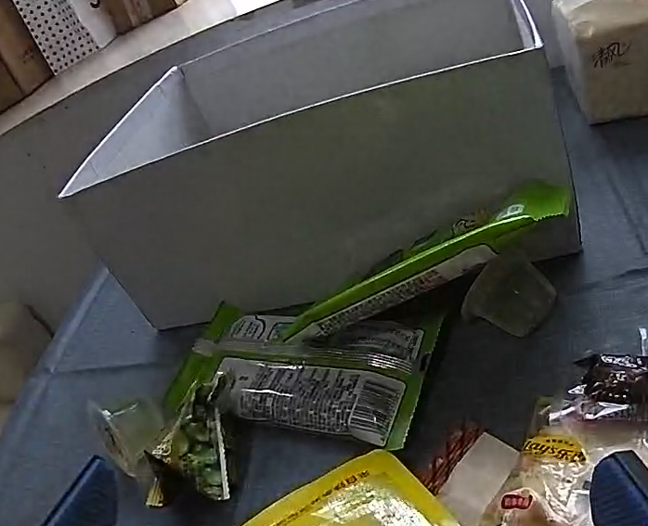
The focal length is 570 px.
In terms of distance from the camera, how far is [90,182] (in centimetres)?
35.6

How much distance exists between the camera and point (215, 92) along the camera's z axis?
48.3 centimetres

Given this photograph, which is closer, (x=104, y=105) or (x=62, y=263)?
(x=104, y=105)

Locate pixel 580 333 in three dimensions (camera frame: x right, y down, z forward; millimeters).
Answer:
(121, 32, 250)

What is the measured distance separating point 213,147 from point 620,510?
0.813 feet

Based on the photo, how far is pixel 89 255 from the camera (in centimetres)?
75.8

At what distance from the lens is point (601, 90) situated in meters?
0.353

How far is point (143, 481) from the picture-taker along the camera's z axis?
286 millimetres

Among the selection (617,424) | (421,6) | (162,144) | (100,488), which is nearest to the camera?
(100,488)

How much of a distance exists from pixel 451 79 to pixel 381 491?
17.7 centimetres

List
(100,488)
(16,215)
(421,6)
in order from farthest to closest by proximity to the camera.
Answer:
(16,215), (421,6), (100,488)

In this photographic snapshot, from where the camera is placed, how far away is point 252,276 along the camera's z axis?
0.340m

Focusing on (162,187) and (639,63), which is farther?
(639,63)

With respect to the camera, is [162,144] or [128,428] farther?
[162,144]

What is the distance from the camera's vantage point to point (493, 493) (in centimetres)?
19.2

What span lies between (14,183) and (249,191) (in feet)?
1.821

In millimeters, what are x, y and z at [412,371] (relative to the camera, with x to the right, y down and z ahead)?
(42, 51, 263)

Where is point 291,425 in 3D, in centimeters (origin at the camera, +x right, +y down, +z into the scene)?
(-1.6, 8.0, 27.3)

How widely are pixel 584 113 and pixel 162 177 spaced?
0.987ft

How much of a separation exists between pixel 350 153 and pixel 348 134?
10 millimetres

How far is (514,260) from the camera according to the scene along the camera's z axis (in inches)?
10.49

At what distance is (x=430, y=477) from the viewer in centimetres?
21.9

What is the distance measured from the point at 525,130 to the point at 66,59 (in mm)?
840
